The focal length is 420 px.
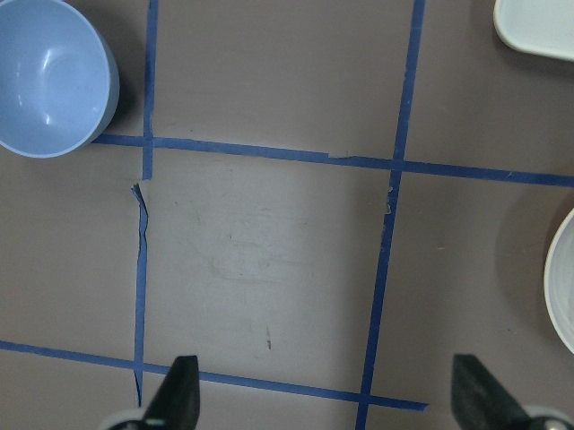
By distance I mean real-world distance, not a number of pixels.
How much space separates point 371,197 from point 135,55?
0.858 ft

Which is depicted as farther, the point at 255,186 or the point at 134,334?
the point at 134,334

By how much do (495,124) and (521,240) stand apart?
110 millimetres

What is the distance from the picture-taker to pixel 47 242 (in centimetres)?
43.3

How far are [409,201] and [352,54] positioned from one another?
0.14m

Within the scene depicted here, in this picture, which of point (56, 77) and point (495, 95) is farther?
point (56, 77)

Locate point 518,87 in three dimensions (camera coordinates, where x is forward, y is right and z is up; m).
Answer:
(0.365, 0.202, 0.114)

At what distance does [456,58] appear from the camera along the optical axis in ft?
1.20

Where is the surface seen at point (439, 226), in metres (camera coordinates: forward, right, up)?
(0.391, 0.141, -0.009)

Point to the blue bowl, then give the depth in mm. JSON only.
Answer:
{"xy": [46, 80], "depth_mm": 399}

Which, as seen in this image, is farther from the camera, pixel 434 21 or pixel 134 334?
pixel 134 334

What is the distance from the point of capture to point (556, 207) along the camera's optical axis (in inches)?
14.87

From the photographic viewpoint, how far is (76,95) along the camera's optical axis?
401mm

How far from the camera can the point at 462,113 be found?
1.225ft

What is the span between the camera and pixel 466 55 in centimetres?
36.6

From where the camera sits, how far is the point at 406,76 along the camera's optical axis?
0.37m

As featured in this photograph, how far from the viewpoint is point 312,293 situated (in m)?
0.41

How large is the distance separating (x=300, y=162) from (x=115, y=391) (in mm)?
320
